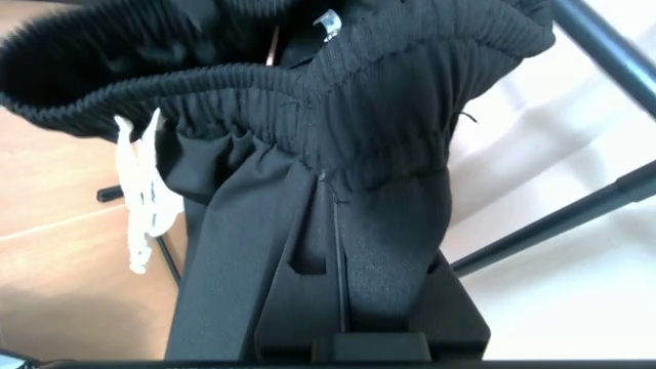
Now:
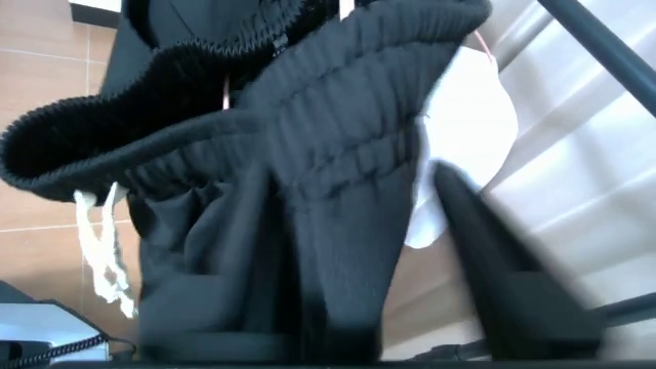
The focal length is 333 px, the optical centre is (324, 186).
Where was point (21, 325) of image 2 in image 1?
out of view
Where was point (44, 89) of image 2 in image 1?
out of view
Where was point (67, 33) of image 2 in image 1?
out of view
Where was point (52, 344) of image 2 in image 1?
out of view
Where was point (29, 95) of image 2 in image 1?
out of view
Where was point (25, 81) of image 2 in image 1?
out of view
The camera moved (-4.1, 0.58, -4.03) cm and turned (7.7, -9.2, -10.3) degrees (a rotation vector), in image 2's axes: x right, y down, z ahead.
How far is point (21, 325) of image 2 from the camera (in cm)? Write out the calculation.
Same point in image 1: out of view, so can't triangulate
Depth by eye ~ 71.2 cm
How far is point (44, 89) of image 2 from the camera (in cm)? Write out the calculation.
Same point in image 1: out of view, so can't triangulate
Depth by eye ~ 130.1 cm
